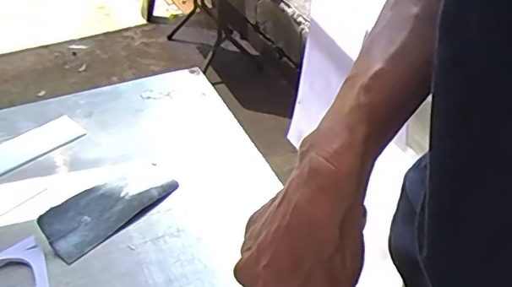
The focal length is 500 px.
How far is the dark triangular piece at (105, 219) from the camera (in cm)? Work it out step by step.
Edges: (59, 258), (173, 179)
Real span ~ 13.7 cm
Span in pixels = sqrt((173 - 59)**2 + (258 - 179)**2) = 139 px
Distance from the camera = focal length * real span / span in pixels = 500 * 13.7 / 139 = 49.3 cm
